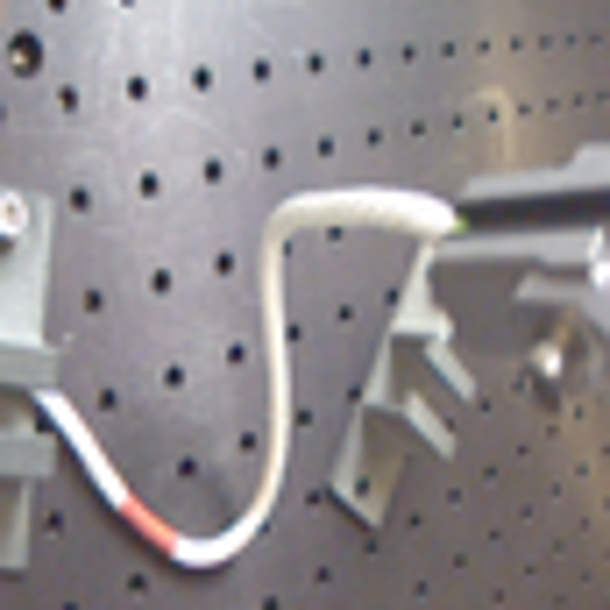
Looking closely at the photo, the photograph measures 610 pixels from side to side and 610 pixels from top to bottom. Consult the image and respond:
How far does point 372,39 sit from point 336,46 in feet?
0.062

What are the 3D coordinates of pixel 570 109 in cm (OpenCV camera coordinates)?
(14.4, -7.9, 38.1)

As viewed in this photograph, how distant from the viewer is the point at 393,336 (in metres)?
0.302

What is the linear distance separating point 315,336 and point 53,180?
11.1cm

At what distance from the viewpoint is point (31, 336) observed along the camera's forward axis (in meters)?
0.222

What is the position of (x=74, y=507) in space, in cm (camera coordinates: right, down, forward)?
(-7.6, 5.0, 23.5)

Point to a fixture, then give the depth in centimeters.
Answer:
(407,400), 28.2 centimeters

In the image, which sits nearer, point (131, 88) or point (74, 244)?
point (74, 244)

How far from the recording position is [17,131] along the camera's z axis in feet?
0.724

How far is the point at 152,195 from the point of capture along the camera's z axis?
263 millimetres

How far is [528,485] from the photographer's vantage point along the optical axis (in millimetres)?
365

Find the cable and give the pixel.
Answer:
(280,336)

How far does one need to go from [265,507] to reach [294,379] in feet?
0.133

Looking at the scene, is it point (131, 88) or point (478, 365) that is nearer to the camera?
point (131, 88)

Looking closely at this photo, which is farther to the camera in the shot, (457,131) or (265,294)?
(457,131)

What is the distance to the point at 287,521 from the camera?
282 mm

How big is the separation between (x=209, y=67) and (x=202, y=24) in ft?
0.039

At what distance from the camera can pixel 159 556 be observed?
0.828ft

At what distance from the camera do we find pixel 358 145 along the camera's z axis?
0.298 m
